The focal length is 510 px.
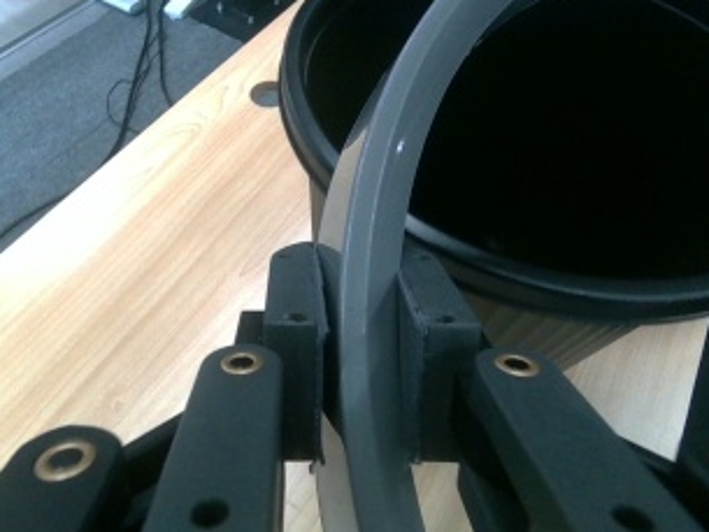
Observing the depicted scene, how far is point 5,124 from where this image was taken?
1.337 metres

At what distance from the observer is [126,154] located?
0.536 metres

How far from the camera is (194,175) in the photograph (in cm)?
53.0

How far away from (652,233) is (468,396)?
268 millimetres

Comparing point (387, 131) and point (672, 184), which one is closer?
point (387, 131)

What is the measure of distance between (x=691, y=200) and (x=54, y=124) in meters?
1.525

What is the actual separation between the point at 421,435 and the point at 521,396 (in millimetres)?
19

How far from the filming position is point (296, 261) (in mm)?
99

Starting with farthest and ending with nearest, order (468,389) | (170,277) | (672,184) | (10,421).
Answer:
(170,277), (10,421), (672,184), (468,389)

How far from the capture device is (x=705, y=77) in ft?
0.916

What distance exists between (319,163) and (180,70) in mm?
1513

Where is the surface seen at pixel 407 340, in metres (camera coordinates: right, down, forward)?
(0.008, 0.012, 0.083)

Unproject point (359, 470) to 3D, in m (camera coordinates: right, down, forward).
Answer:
(0.001, 0.032, 0.080)

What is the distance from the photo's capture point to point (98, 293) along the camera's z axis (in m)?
0.447

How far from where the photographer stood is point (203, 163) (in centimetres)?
54.0

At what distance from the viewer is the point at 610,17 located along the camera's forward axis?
28.7 centimetres

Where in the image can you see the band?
(370,275)

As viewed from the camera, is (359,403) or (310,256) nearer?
(359,403)
